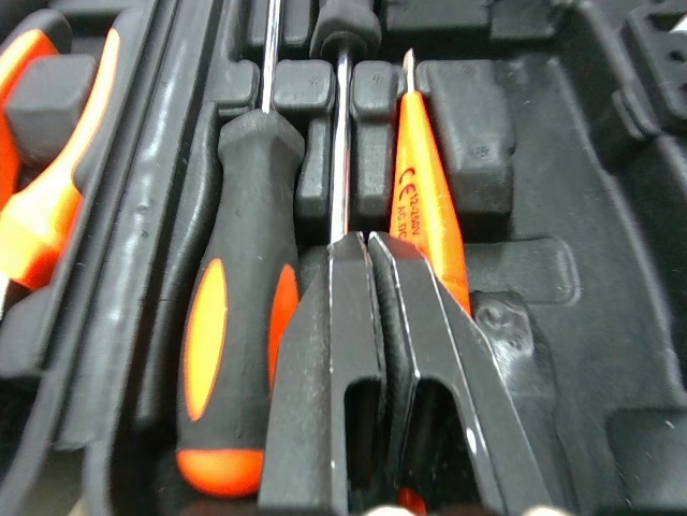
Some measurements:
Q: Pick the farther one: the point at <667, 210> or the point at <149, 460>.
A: the point at <667, 210>
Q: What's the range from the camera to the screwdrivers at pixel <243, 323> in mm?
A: 86 mm
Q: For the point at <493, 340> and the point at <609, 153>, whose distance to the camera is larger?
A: the point at <609, 153>
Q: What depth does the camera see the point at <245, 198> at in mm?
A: 104 mm
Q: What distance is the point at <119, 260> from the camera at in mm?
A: 95 mm
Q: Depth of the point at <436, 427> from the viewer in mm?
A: 60 mm
